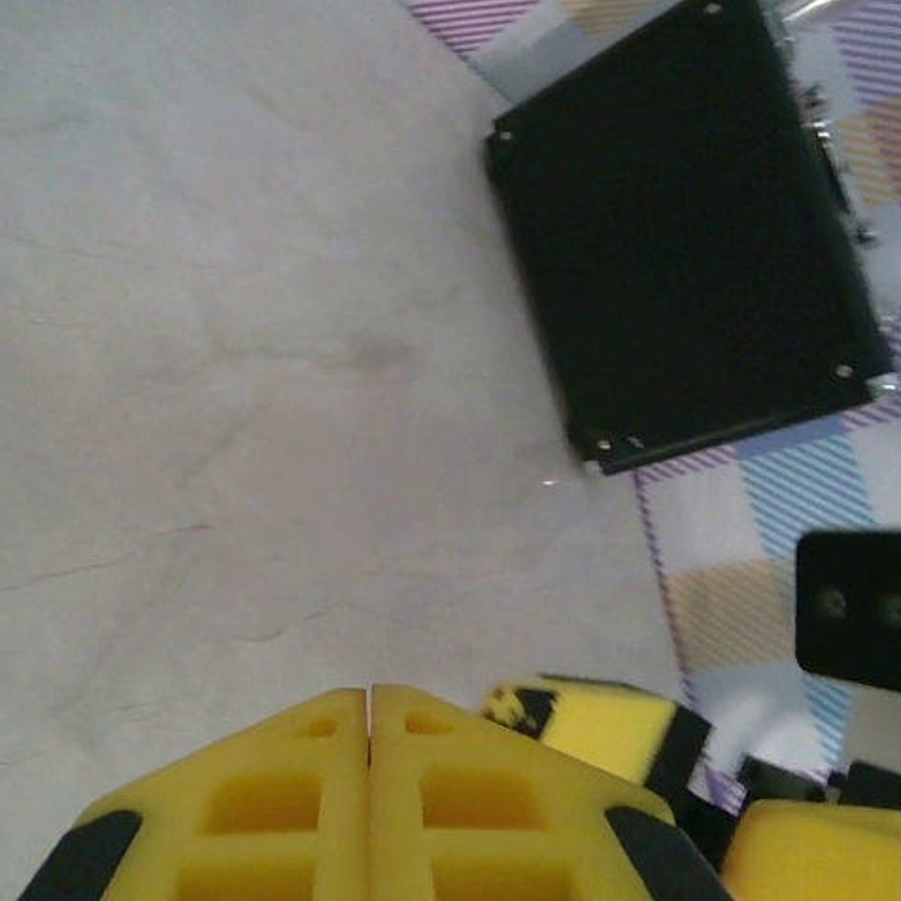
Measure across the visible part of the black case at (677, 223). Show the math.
True size: about 29.2 cm
Opposite edges: (620, 40), (744, 437)
Apparent size = sqrt((744 - 620)^2 + (437 - 40)^2) = 416 px
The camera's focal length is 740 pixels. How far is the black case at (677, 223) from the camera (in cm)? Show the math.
Distance = focal length * true size / apparent size = 740 * 29.2 / 416 = 51.9 cm
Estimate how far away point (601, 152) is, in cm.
53.5
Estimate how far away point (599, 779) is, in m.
0.068
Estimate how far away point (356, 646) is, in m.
0.335
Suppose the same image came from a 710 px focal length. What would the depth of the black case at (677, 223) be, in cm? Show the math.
Distance = focal length * true size / apparent size = 710 * 29.2 / 416 = 49.8 cm
